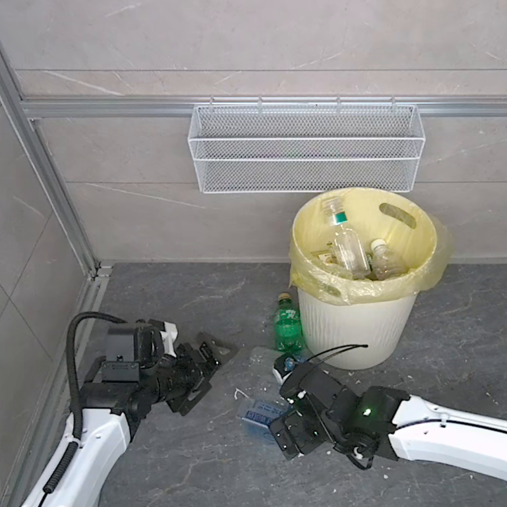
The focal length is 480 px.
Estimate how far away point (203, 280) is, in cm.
119.8
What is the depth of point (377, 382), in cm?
101.9
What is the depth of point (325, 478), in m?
0.881
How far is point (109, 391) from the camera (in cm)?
59.3
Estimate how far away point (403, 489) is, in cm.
87.1
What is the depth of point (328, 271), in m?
0.799
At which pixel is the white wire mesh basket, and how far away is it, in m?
(219, 151), 0.908 m
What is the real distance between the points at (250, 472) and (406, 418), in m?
0.432
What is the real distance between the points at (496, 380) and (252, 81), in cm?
78.3
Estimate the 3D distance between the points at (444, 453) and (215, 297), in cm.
75.2
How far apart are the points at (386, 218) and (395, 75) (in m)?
0.267
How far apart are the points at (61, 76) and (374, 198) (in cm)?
64.1
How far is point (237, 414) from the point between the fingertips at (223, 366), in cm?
13.3
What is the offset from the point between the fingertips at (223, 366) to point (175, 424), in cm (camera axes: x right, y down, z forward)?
-11.4, 13.0, 12.1
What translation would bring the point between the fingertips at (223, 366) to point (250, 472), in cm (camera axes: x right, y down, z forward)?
4.0, 20.4, 6.3
